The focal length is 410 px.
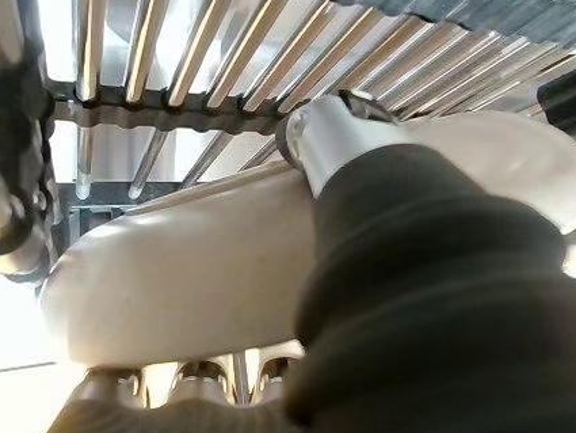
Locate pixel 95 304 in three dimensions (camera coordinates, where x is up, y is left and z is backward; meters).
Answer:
(-0.022, 0.048, -0.100)

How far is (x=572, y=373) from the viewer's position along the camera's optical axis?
0.150 ft

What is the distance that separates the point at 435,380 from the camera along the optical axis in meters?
0.048

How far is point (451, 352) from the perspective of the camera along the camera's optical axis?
0.048m

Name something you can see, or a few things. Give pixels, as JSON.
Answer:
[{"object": "plate", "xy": [205, 262]}]

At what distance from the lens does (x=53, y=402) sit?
1.087ft

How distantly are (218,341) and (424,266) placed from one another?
0.064 meters

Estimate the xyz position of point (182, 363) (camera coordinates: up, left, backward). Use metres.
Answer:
(-0.035, 0.026, -0.101)

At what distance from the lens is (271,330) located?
104 millimetres

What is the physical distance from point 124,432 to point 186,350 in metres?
0.032

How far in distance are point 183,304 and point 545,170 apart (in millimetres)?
103

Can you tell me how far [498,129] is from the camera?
12.2 cm

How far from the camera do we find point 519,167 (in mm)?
121

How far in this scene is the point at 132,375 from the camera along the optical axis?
97 millimetres
